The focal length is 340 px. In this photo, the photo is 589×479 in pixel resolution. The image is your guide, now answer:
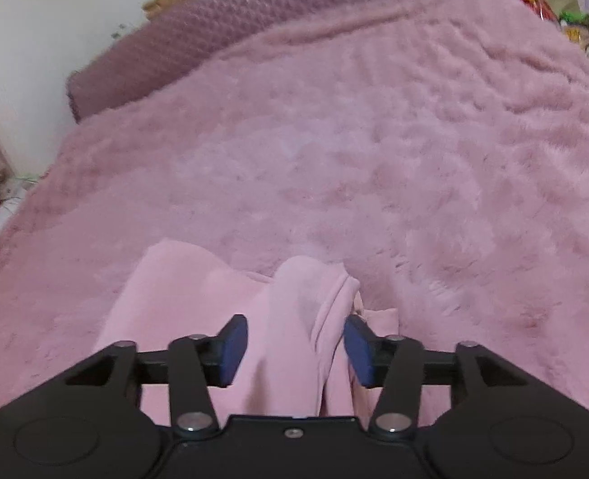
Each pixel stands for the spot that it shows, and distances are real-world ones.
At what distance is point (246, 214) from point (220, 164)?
0.229m

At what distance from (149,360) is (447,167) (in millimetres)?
376

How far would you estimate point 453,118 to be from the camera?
43.3 cm

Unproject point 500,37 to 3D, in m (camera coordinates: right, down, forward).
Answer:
(0.441, -0.442, 0.524)

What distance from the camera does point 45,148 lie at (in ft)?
4.158

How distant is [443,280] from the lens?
244mm

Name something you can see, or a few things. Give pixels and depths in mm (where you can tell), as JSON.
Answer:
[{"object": "cloth", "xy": [306, 289]}, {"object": "blanket", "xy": [383, 158], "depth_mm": 431}, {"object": "garment", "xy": [198, 307]}, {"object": "white wall", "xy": [22, 22]}, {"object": "quilted mauve pillow", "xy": [293, 9], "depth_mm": 1030}]

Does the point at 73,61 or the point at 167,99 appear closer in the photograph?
the point at 167,99

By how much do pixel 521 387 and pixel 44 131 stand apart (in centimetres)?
185.1

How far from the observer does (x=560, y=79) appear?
357 mm

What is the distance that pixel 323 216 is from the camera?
37.4 cm

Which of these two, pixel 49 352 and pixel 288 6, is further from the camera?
pixel 288 6

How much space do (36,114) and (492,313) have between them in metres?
1.852

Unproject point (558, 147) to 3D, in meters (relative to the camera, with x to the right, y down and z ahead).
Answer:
(0.318, -0.115, 0.300)

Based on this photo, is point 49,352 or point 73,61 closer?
point 49,352

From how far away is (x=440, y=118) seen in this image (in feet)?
1.471

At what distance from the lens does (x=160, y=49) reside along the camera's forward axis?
1155 mm

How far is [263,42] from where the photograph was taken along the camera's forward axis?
1.038 meters
